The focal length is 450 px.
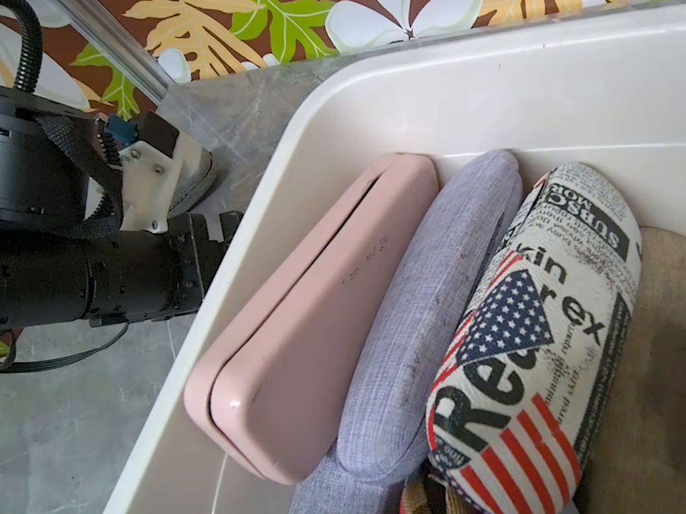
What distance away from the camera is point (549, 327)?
144 mm

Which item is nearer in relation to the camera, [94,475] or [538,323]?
[538,323]

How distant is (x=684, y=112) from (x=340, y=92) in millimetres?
159

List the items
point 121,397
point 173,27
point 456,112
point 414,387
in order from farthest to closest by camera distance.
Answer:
1. point 173,27
2. point 121,397
3. point 456,112
4. point 414,387

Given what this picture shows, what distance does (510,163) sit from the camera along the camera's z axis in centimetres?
20.6

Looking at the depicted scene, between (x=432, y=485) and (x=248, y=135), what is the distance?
21.45 inches

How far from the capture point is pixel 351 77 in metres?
0.236

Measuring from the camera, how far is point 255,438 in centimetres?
17.1

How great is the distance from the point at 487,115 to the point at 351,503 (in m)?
0.183

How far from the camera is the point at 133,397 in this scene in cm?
50.0

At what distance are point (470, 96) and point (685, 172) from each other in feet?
0.345

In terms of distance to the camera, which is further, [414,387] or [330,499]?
[330,499]

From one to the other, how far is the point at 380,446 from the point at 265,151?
487 mm

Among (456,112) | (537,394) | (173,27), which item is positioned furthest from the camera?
(173,27)

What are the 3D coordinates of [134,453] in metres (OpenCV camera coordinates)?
(-0.076, 0.071, 0.187)

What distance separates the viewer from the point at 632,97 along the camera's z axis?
17.0 centimetres

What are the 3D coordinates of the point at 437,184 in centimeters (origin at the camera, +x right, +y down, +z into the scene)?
(5.5, -3.8, 25.0)

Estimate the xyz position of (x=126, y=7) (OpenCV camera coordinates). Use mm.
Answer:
(-293, -328, 773)

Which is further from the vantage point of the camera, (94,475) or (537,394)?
(94,475)

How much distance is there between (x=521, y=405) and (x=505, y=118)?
5.35 inches

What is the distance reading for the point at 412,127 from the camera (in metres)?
0.241

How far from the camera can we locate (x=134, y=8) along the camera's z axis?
30.10 inches

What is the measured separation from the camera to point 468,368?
135mm
